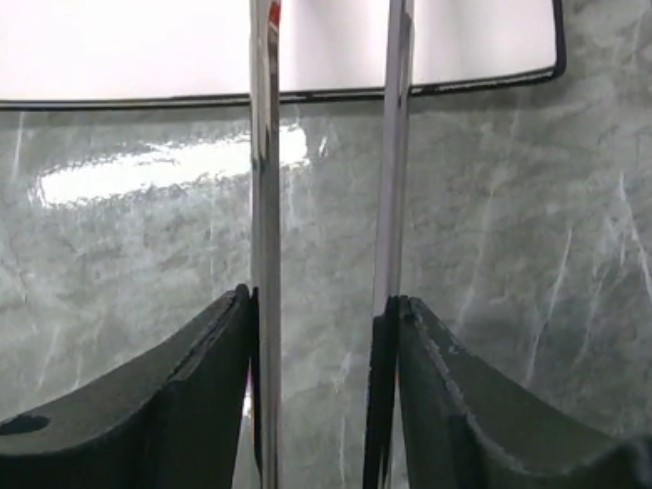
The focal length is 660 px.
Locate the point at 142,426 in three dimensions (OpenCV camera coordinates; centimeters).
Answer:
(-2.1, 2.1, 7.7)

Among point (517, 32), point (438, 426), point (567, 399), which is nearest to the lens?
point (438, 426)

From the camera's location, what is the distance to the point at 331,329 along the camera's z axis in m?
0.237

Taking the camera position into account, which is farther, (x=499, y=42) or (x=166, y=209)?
(x=166, y=209)

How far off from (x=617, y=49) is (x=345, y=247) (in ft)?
0.396

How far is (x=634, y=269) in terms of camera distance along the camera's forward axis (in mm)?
228

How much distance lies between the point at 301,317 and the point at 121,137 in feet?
0.308

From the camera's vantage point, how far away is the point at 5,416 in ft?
0.813

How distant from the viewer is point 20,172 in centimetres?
24.6

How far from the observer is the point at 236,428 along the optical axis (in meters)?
0.132

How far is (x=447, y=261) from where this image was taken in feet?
0.765

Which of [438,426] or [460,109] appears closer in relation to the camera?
[438,426]

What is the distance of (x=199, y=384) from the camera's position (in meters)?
0.100

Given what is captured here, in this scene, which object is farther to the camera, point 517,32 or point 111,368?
point 111,368

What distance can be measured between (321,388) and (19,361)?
0.113m

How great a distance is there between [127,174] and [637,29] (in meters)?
0.192

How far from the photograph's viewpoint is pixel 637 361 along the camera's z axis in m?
0.228

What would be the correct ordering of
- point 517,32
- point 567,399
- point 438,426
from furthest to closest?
point 567,399 → point 517,32 → point 438,426

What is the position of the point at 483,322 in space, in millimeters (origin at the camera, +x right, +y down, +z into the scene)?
(57, 28, 232)

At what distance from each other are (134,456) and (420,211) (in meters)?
0.175

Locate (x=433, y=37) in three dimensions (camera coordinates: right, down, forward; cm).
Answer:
(3.6, -6.9, 21.4)

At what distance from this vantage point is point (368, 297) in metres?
0.236

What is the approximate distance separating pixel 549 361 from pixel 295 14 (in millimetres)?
151
